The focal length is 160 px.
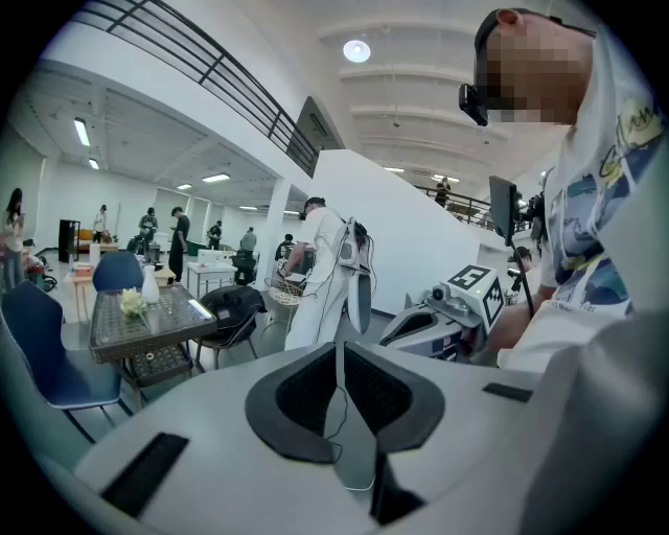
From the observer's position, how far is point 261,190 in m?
4.55

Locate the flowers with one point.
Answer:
(131, 304)

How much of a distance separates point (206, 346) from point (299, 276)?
5.138 ft

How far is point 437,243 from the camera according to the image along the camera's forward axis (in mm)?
2862

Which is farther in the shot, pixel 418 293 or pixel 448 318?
pixel 418 293

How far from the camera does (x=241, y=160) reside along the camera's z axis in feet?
8.62

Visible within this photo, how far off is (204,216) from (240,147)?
567.5cm

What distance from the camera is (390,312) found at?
123.69 inches

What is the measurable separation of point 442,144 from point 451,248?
4.43 m

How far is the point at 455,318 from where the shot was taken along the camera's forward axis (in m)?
0.17

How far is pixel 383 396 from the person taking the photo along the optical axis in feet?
0.21

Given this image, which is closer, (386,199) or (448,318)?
(448,318)

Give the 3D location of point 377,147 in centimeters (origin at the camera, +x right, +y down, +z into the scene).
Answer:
(172.8, -487.0, 549.7)

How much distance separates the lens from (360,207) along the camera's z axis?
3.31m

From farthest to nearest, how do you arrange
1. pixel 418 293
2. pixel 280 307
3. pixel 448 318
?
pixel 418 293 → pixel 280 307 → pixel 448 318

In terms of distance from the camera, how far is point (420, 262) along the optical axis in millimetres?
2973

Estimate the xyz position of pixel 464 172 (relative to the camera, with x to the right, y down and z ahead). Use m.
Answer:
(5.429, -3.935, 4.982)

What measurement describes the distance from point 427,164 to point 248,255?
743.7 centimetres
